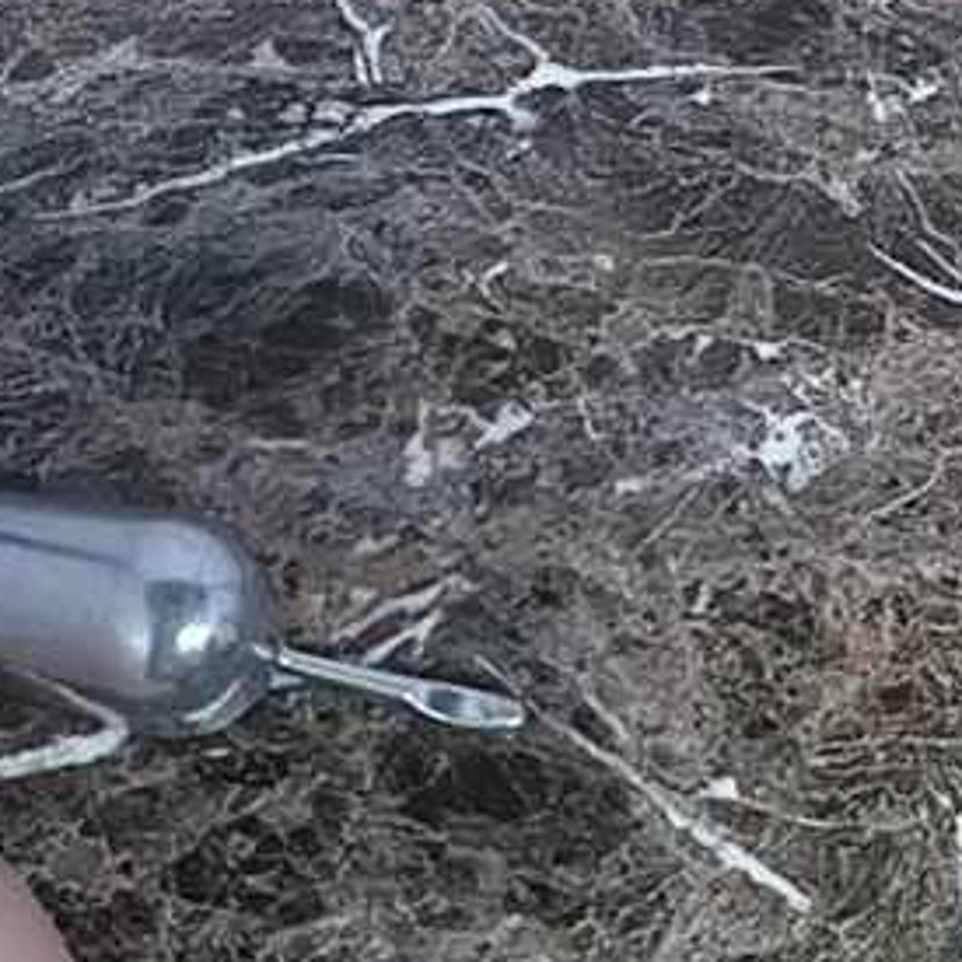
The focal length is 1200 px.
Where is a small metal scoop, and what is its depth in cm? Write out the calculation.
Position in the image: (131, 613)
Edges: (163, 734), (229, 534)
Apparent size = √((229 − 163)² + (734 − 534)²) = 211 px
Actual size ≈ 5.4 cm
Distance = focal length × actual size / apparent size = 1200 × 5.4 / 211 = 30.7 cm
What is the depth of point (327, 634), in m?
0.323
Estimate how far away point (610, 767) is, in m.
0.311
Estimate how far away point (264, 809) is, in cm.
30.1
